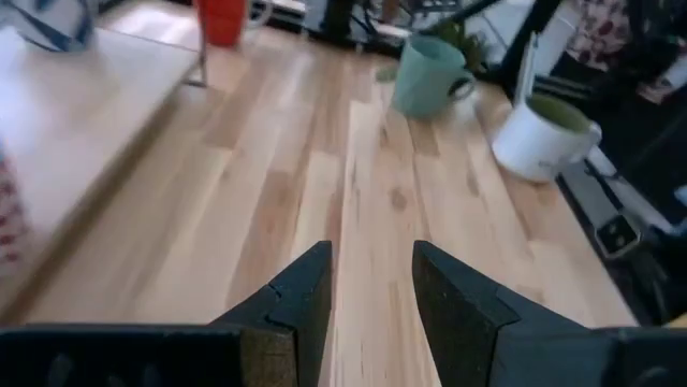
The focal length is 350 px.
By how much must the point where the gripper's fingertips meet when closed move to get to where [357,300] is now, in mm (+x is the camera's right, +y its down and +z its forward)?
(0, 70, 189)

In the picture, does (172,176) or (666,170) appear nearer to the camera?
(172,176)

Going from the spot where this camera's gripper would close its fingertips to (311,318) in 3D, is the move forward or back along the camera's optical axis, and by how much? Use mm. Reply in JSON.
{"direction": "back", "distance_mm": 40}

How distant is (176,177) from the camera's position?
0.348 m

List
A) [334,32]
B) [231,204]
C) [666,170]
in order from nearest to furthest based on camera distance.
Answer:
[231,204] < [334,32] < [666,170]

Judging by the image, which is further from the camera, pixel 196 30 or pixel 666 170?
pixel 666 170

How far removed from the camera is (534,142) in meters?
0.449

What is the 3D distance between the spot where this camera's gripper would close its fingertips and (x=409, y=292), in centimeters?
22.3

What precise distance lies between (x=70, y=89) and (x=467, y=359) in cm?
41.8

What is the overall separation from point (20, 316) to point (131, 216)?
100 mm

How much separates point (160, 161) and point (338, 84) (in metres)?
0.308

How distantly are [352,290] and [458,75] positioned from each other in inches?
13.91

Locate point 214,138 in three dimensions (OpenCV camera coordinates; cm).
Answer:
(-15.3, -6.8, 40.1)

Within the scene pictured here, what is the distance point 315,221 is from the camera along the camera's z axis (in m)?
0.349

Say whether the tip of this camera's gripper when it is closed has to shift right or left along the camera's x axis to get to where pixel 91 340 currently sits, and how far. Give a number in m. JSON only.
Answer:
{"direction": "left", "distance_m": 0.036}

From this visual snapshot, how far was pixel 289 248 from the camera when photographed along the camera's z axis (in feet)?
1.050

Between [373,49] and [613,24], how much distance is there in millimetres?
2548

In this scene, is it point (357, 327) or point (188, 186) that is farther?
point (188, 186)

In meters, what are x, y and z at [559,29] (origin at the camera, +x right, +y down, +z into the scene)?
(1.971, -1.540, 3.173)

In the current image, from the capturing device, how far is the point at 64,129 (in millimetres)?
298

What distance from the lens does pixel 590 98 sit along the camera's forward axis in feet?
2.434

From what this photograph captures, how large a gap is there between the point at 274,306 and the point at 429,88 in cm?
48.8

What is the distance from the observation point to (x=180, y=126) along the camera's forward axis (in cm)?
40.3

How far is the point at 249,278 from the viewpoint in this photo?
0.951 feet

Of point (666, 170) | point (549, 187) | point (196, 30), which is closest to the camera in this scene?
point (549, 187)

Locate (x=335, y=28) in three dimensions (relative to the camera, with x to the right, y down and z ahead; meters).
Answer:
(-0.020, -0.319, 0.659)

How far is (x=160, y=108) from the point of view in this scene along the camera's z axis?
359 mm
